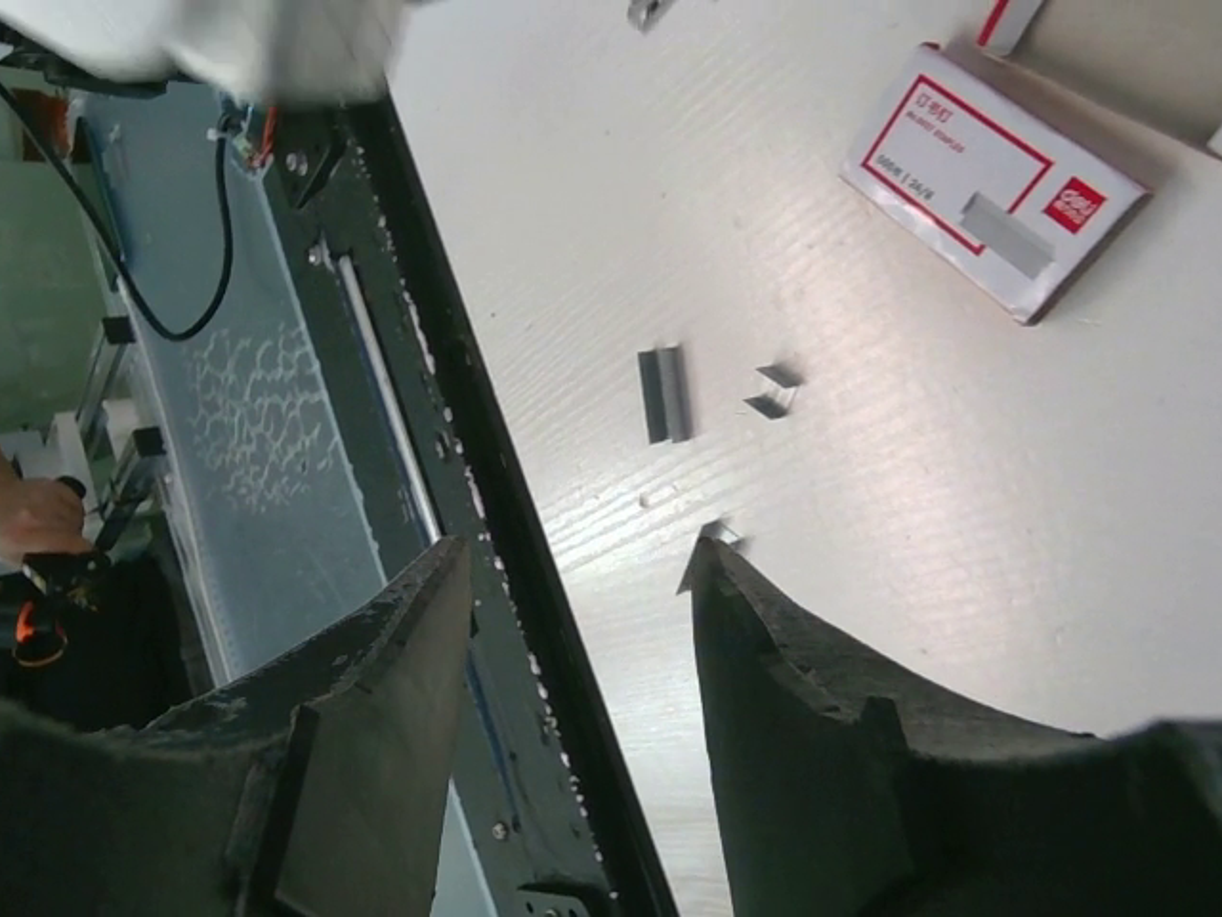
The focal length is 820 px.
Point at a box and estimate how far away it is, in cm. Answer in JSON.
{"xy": [995, 190], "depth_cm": 20.2}
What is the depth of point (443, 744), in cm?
12.0
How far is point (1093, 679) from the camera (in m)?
0.22
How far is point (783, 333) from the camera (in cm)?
27.0
